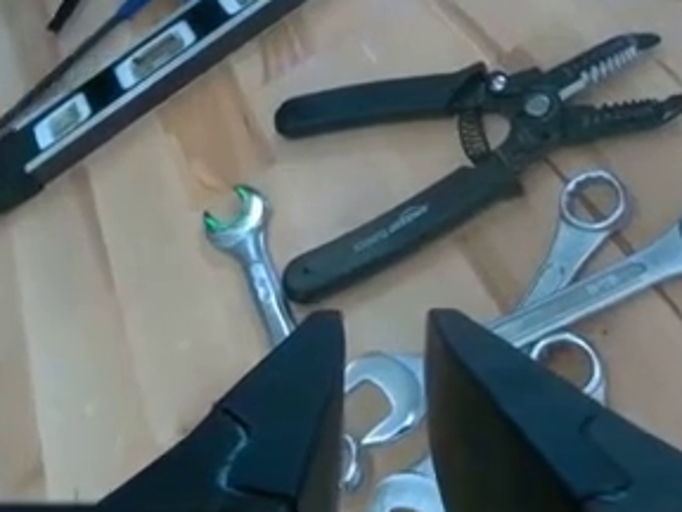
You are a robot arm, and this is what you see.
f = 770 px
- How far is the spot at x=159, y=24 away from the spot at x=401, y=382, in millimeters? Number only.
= 241
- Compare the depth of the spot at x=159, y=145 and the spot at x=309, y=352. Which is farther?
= spot at x=159, y=145
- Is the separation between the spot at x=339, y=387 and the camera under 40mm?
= No
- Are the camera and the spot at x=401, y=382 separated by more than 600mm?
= No
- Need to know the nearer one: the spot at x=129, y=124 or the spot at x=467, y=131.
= spot at x=467, y=131
